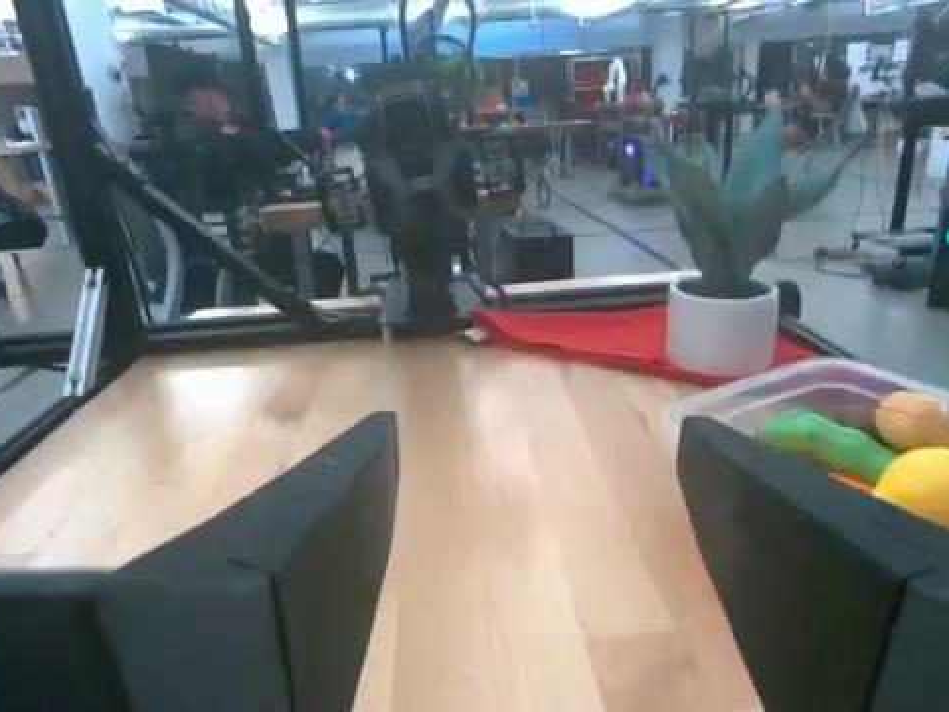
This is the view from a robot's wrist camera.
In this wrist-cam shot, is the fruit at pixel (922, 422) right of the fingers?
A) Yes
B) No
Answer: A)
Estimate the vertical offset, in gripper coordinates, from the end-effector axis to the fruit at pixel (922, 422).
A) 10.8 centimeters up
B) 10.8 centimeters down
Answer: B)
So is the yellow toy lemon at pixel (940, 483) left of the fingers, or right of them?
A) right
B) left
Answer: A)
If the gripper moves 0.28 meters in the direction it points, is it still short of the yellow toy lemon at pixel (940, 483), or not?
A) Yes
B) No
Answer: B)
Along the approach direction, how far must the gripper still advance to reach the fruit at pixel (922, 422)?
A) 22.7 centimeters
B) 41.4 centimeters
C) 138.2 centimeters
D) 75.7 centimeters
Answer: A)
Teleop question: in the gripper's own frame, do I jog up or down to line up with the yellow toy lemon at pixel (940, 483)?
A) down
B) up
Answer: A)
